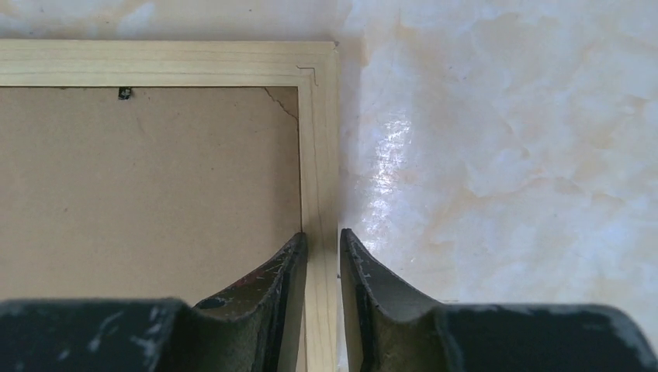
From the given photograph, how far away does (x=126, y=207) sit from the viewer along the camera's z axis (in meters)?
0.145

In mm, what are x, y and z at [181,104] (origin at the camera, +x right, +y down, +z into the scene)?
(-58, -33, 131)

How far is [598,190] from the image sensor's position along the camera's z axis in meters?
0.155

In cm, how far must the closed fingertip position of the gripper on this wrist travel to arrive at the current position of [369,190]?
2.9

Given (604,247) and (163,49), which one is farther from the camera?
(604,247)

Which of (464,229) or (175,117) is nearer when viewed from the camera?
(175,117)

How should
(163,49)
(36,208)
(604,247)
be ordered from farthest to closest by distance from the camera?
1. (604,247)
2. (36,208)
3. (163,49)

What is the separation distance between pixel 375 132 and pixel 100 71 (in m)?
0.107

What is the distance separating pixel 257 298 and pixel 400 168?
92mm

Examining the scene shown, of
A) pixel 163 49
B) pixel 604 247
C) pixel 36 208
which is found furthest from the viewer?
pixel 604 247

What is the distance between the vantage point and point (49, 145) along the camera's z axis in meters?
0.134

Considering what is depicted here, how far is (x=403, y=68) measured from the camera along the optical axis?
0.130 meters

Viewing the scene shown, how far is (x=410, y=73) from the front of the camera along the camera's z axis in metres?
0.131

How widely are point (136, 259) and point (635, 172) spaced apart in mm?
232

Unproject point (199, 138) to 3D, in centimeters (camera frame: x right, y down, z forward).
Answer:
(-5.3, -2.0, 13.6)

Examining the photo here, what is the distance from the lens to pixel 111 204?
14.4cm

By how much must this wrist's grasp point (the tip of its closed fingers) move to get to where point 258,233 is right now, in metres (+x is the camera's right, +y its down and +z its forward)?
(-0.028, 0.000, 0.003)

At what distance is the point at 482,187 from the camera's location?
15.1 cm

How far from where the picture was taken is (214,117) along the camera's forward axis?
133 mm

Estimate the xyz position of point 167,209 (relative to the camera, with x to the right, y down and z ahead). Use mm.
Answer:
(-70, 9, 146)

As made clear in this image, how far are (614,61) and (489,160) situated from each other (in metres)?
0.060

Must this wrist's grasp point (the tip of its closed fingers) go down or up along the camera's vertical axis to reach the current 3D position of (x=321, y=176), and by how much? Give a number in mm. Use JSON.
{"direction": "up", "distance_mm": 25}

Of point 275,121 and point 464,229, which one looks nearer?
point 275,121

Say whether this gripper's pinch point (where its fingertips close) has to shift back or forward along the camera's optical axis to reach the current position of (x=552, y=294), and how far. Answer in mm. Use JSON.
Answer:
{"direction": "forward", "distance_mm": 28}

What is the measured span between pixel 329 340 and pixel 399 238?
0.214 ft

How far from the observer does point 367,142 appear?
0.141 metres

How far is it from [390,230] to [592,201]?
97 mm
